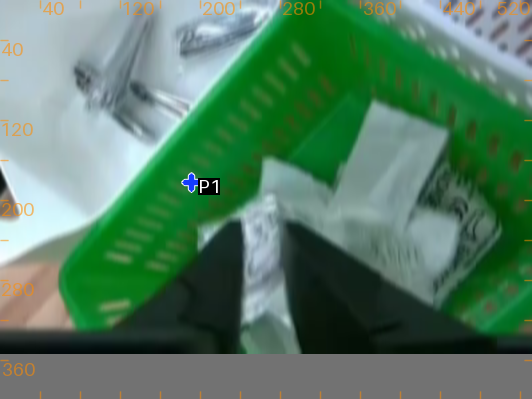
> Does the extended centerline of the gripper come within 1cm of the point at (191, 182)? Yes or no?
No
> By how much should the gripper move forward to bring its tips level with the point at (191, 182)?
7.2cm
